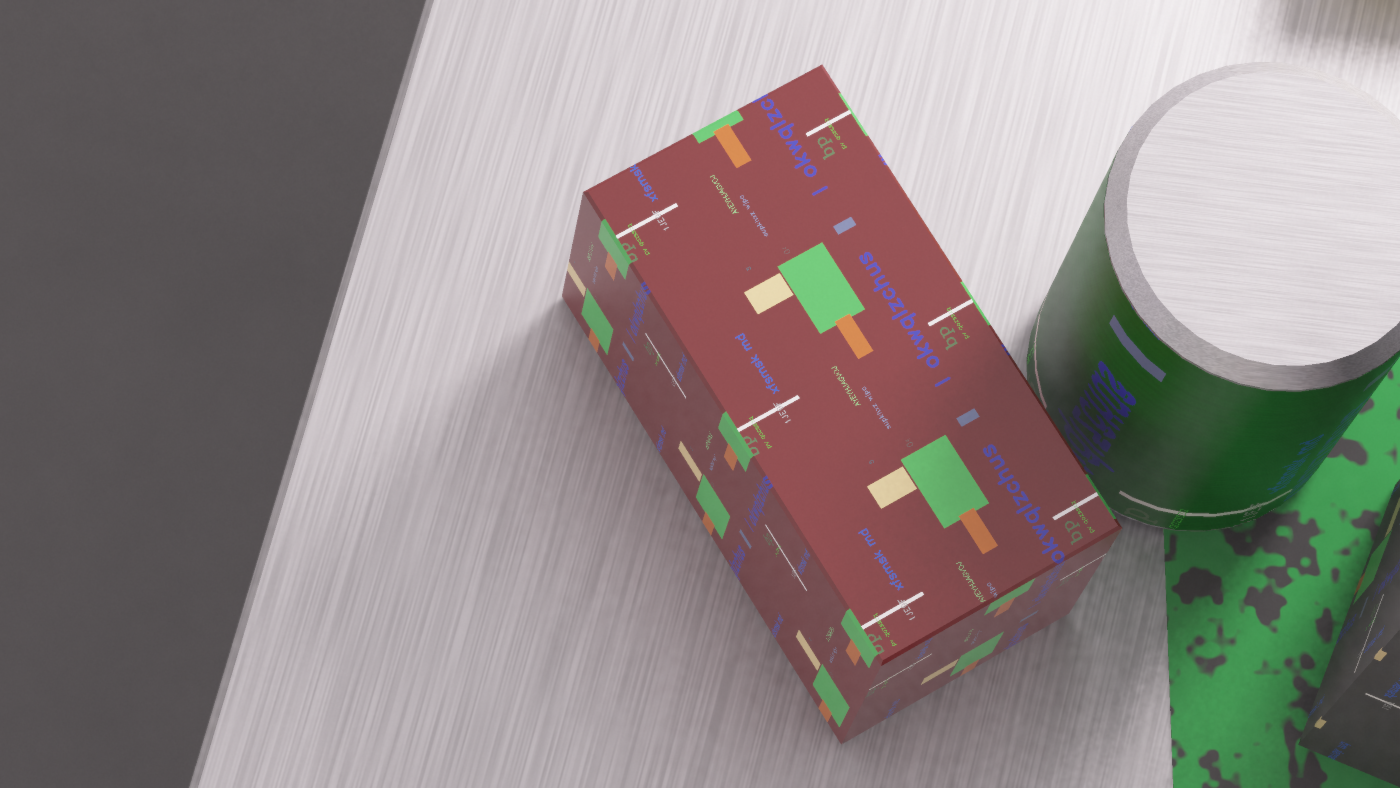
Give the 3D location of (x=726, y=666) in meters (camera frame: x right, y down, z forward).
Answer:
(0.006, 0.061, 1.057)

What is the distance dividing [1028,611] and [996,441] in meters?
0.05

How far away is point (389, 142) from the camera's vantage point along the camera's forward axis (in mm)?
1090

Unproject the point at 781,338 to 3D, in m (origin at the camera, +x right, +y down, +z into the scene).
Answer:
(0.018, -0.012, 1.010)

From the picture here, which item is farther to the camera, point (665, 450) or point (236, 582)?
point (236, 582)

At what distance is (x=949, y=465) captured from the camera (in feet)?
3.29

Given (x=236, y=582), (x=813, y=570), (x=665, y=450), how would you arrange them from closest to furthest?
(x=813, y=570)
(x=665, y=450)
(x=236, y=582)

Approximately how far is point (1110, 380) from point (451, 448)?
15.5 centimetres

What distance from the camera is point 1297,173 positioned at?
0.99 meters

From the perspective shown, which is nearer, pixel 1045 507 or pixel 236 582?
pixel 1045 507

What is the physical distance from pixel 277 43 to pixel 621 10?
33.05 inches

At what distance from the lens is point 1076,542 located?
1001mm

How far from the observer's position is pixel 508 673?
3.449 ft

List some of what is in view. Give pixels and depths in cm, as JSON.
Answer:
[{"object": "can", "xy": [1227, 296], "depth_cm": 97.8}]

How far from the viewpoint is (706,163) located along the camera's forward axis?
102.1 cm

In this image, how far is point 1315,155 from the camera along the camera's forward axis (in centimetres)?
99.0

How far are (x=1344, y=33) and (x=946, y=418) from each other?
178 mm

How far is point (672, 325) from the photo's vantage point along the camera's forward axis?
100.8 cm
